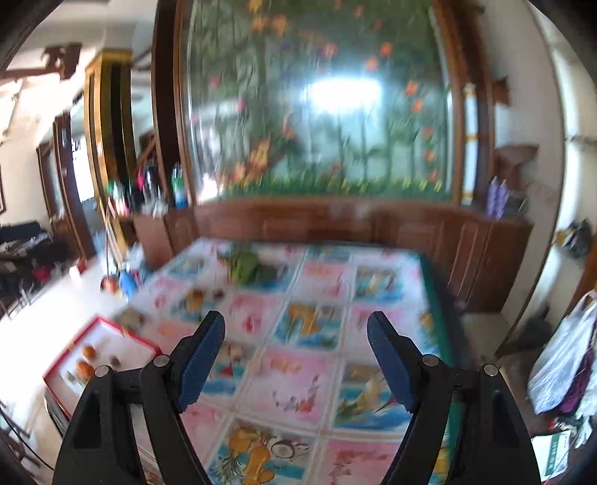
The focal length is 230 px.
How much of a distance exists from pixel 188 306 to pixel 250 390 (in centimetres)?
29.7

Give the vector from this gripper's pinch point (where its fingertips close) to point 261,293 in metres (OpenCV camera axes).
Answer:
(-0.088, 0.065, 0.434)

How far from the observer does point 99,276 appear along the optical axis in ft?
7.07

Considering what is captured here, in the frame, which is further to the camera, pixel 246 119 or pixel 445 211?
pixel 246 119

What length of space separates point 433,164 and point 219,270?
1331 mm

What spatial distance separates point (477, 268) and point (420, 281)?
1.08m

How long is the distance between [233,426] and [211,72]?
1.80 metres

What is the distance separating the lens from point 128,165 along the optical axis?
5.784ft

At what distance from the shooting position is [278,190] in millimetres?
1454

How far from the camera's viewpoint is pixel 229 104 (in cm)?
124.4

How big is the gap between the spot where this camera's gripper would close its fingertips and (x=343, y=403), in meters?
0.26

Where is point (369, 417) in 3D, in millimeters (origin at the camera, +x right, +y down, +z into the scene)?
(109, 244, 263)

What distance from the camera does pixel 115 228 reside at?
1.75m

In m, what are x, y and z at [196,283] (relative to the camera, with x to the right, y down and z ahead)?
(-0.287, 0.090, 0.615)

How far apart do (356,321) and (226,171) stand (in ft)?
4.48

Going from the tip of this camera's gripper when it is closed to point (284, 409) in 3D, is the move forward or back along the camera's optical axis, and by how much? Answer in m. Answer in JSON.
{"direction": "forward", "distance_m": 0.163}

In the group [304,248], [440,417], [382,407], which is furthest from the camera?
[304,248]

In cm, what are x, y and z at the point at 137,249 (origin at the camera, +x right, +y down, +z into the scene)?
(-148.8, -2.8, 179.7)

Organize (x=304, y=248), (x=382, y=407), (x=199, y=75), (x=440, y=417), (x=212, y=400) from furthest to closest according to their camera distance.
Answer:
1. (x=199, y=75)
2. (x=304, y=248)
3. (x=212, y=400)
4. (x=382, y=407)
5. (x=440, y=417)

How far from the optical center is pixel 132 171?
1819 mm

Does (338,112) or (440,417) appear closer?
(440,417)

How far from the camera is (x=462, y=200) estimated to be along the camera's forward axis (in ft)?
3.86

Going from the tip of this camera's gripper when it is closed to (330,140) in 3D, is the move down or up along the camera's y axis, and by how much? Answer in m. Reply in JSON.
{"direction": "up", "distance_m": 0.711}

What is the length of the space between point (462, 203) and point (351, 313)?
51.09 inches

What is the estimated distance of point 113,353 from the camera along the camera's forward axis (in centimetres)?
35.5

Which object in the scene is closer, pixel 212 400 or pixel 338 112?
pixel 212 400

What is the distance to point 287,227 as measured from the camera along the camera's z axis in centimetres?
146.6
